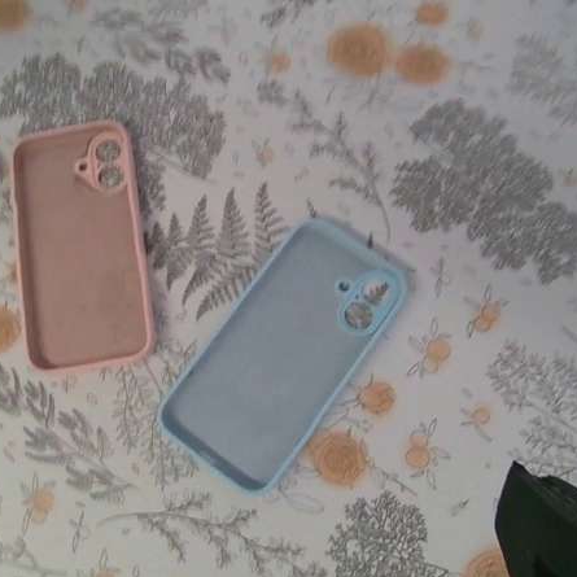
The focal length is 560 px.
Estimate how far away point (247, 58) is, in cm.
36.0
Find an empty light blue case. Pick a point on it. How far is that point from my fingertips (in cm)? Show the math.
Where the fingertips would meet: at (254, 514), depth ≈ 9.5 cm
Empty light blue case: at (282, 350), depth ≈ 32.0 cm
Forward = object depth - fingertip depth = 32.0 - 9.5 = 22.5 cm
Right of the fingertips ≈ 2.0 cm
Down from the fingertips ≈ -1.4 cm
Straight-line distance = √(forward² + right² + down²) = √(22.5² + 2.0² + (-1.4)²) = 22.6 cm
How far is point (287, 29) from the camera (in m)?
0.363
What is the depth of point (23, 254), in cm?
33.6
